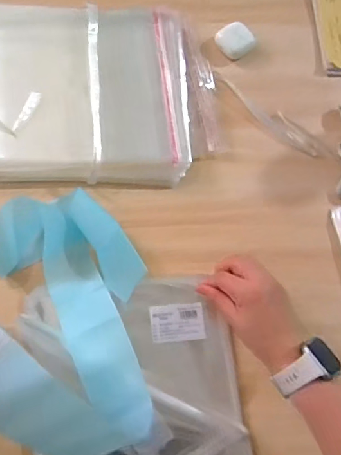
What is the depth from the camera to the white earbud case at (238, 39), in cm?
60.1
